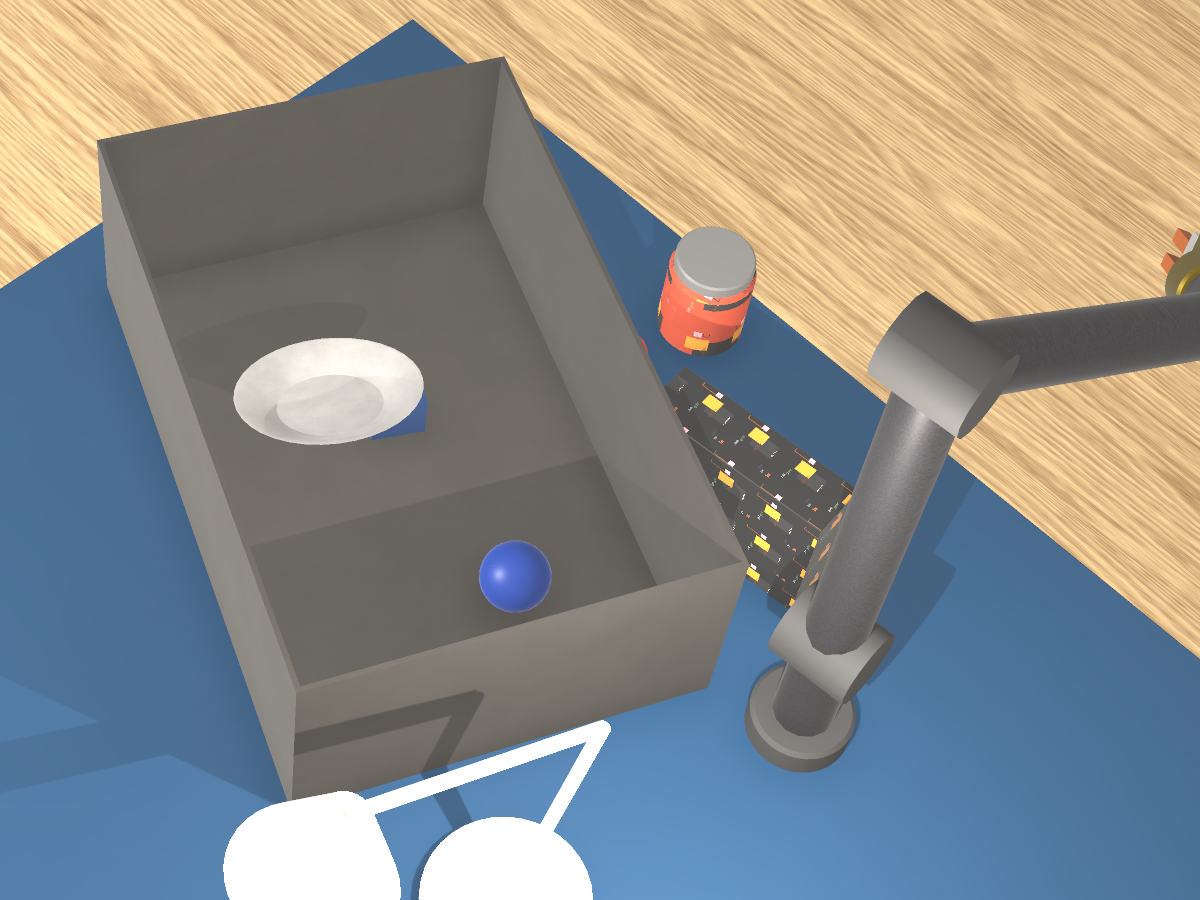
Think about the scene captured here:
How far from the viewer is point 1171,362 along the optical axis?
1.952 m

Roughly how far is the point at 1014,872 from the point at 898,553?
1.339ft

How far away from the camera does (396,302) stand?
7.979ft

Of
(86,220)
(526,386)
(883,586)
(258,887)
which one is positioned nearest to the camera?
(258,887)

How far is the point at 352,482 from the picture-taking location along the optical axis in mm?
2307

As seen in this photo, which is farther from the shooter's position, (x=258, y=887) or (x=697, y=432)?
(x=697, y=432)

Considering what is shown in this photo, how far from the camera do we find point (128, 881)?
2.060 meters

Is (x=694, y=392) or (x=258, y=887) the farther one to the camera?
(x=694, y=392)

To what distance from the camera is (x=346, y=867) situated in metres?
1.741

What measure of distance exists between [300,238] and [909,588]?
70.4 cm

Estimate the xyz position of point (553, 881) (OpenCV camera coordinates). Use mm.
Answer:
(-40, 372, 2089)

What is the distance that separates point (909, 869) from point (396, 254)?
31.89 inches

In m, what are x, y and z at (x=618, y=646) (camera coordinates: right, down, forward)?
(0.016, 0.169, 2.088)

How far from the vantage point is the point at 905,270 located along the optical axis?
337.0 centimetres

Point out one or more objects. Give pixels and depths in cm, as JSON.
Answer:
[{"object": "jar", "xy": [707, 291], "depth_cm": 235.7}, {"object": "box", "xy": [763, 488], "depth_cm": 219.1}]

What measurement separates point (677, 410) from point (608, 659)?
259 mm

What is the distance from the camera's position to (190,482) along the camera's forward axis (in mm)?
2197

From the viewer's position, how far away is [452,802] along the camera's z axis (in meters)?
2.138
